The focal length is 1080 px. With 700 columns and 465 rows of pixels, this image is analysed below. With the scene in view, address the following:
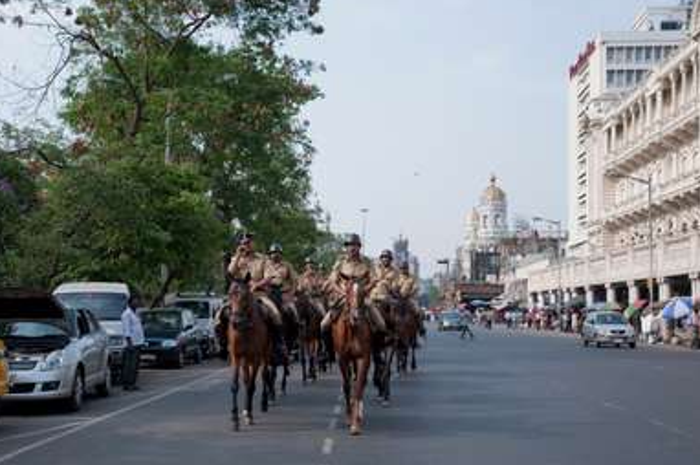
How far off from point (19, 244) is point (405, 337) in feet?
35.7

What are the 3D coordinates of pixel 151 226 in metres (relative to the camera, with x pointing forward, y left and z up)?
(30.25, 5.63, 0.18)

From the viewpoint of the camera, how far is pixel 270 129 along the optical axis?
41.6 metres

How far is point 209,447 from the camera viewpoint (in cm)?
1247

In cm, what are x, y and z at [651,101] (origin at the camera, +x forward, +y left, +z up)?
(7801, -2121, 922)

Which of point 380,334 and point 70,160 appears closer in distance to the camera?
point 380,334

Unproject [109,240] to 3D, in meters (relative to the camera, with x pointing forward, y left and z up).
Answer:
(30.29, 6.86, -0.23)

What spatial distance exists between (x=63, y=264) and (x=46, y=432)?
53.6 ft

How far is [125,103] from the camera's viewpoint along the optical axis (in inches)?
1469

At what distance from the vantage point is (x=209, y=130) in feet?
127

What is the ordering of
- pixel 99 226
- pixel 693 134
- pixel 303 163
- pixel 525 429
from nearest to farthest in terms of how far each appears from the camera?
pixel 525 429 < pixel 99 226 < pixel 303 163 < pixel 693 134

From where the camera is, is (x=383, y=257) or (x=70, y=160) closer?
(x=383, y=257)

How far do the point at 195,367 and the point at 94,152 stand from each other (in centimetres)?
775

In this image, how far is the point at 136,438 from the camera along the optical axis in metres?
13.3

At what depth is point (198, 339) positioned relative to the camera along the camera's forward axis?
32.6m

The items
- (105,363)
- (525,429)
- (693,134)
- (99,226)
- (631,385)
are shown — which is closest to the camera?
(525,429)

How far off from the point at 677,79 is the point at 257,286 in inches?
2362

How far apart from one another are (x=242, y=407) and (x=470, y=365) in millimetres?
14362

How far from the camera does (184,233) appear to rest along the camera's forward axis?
3321 cm

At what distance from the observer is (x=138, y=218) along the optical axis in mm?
29394

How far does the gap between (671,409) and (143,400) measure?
29.7 feet

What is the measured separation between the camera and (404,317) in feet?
76.7

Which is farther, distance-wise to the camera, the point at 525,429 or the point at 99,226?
the point at 99,226
